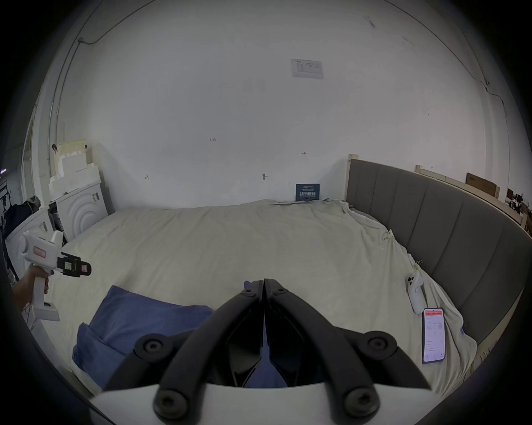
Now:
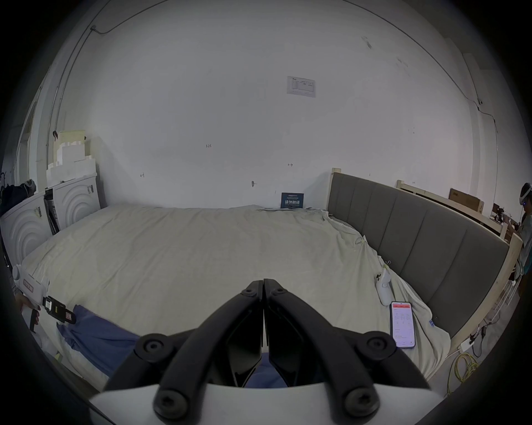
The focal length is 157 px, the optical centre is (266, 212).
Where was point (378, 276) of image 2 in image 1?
[410, 279]
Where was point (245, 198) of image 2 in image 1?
[257, 193]
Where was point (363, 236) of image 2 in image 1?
[389, 231]
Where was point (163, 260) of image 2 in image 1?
[169, 270]
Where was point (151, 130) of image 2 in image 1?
[151, 130]
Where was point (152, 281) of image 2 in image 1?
[156, 296]
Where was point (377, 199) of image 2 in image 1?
[404, 188]
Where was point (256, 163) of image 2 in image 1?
[266, 154]
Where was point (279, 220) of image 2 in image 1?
[295, 216]
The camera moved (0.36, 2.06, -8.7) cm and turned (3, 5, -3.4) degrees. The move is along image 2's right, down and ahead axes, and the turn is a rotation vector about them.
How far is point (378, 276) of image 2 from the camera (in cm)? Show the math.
Same point in image 1: (410, 279)
Lens distortion: too large to triangulate
Estimated depth ≈ 41.8 cm
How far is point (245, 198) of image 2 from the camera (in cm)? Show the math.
Same point in image 1: (257, 193)
Lens distortion: small
With the camera's turn undone = (257, 193) rotated by (-3, -5, 3.4) degrees = (244, 200)
Shift in y = 200 - 198 = 2 px, too small to triangulate
Estimated depth ≈ 118.5 cm
